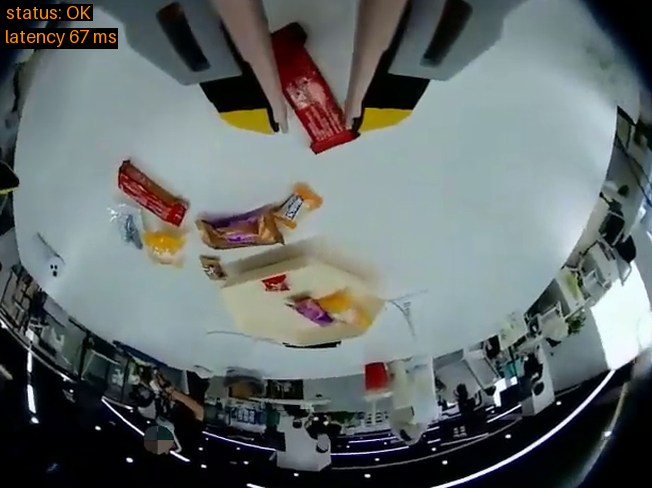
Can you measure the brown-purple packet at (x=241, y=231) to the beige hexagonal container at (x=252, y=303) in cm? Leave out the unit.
14.2

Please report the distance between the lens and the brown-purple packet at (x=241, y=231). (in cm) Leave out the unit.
19.3

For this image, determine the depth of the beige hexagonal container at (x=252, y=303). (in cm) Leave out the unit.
29.6

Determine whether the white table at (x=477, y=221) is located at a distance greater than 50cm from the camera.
No.

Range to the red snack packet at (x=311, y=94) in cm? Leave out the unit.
11.4

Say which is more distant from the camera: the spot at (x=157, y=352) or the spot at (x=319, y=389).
spot at (x=319, y=389)

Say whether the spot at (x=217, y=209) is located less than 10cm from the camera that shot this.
No.

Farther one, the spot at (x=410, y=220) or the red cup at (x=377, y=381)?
red cup at (x=377, y=381)

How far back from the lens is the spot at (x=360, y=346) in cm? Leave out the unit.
49.9

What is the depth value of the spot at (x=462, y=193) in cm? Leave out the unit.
19.0

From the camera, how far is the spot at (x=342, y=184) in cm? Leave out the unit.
18.2

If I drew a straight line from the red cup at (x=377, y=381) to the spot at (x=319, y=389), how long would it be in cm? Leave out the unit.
209.1

